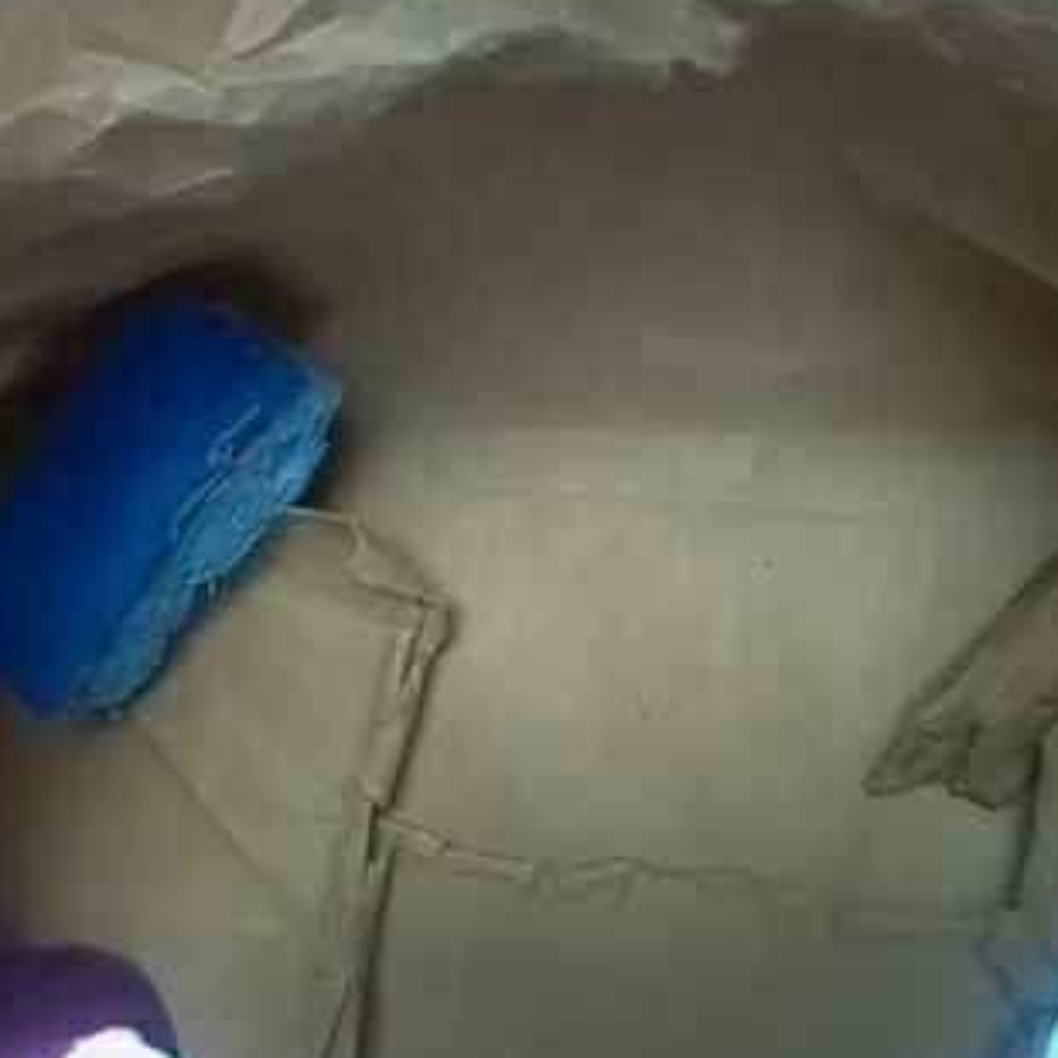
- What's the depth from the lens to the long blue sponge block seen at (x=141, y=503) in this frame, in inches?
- approx. 7in
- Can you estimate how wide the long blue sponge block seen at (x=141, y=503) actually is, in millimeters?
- approx. 37mm
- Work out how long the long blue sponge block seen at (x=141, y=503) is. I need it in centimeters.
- approx. 7cm
